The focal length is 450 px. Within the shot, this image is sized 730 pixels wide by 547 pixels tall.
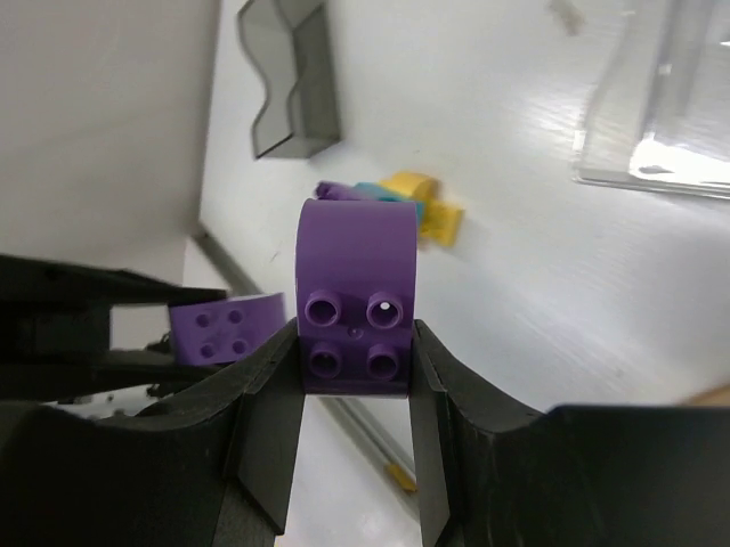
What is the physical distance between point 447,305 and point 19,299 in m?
0.283

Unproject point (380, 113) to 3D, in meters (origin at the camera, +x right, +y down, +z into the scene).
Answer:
(0.005, -0.146, 0.416)

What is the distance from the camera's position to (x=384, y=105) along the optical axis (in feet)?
1.343

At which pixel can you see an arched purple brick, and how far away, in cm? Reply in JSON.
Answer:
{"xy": [356, 261], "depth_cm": 11.4}

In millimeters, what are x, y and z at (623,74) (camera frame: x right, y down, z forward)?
(145, -114, 258)

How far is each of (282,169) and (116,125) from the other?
297mm

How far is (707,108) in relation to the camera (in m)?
0.230

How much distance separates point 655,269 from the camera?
0.838ft

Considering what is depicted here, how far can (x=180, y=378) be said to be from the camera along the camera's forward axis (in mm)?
223

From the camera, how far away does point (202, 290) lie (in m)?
0.240

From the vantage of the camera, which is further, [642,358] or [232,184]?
[232,184]

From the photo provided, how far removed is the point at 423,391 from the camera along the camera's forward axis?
0.096 meters

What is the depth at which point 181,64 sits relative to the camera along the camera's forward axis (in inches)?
26.23

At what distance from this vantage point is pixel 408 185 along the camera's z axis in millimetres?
364

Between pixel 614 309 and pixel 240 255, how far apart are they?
1.744 ft

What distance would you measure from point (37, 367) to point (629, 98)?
0.336 metres

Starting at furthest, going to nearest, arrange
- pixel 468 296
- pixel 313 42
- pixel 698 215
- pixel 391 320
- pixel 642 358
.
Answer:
1. pixel 313 42
2. pixel 468 296
3. pixel 642 358
4. pixel 698 215
5. pixel 391 320

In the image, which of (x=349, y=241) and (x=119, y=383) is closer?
(x=349, y=241)
